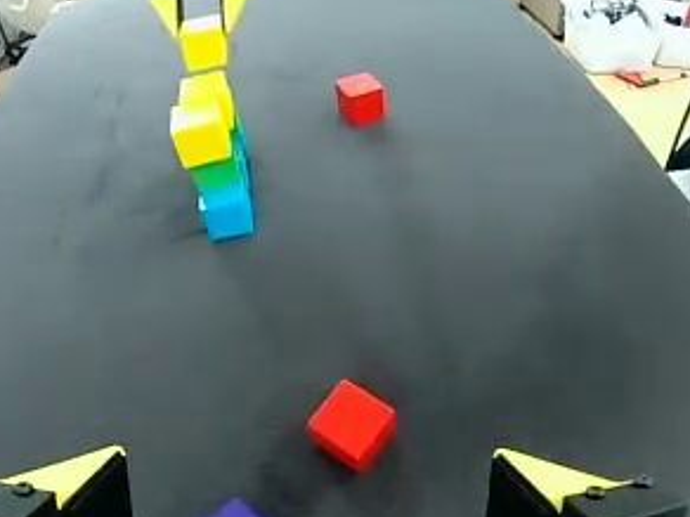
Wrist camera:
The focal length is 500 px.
Please work out how wide the red cube at (348, 428) is. Answer in m. Reply in plain English.
Answer:
Somewhere near 0.035m.
Which one is farther, camera-wise: the red cube at (348, 428) or the blue cube at (223, 206)? Reply in plain English.
Answer:
The blue cube sits farther back.
Give the depth of the yellow cube at (197, 128) relative to the camera. Answer in m. Reply in plain English.
Answer:
0.281m, roughly.
